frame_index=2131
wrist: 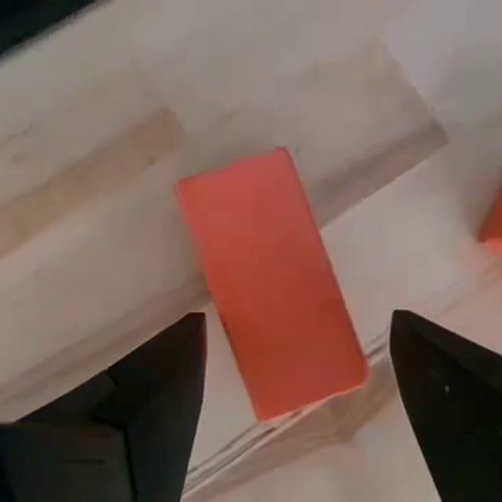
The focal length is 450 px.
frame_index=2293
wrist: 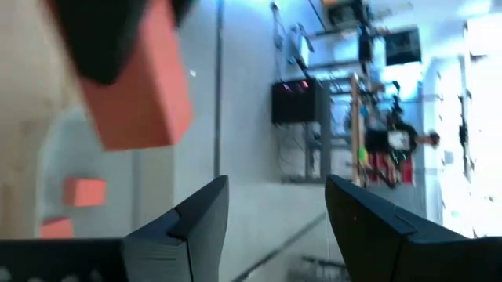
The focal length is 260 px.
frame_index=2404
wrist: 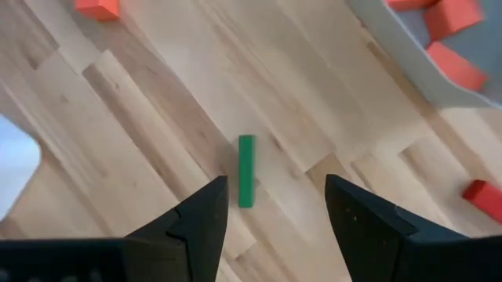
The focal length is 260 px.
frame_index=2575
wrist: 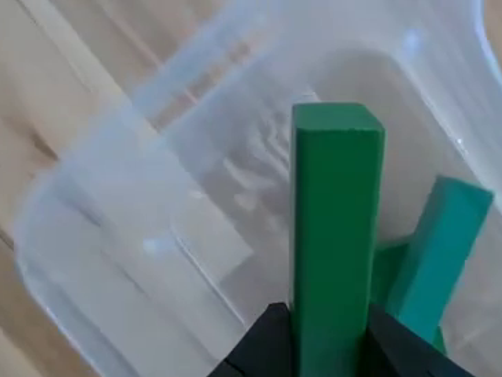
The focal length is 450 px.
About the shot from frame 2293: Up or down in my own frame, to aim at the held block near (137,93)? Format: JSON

{"result": "up"}

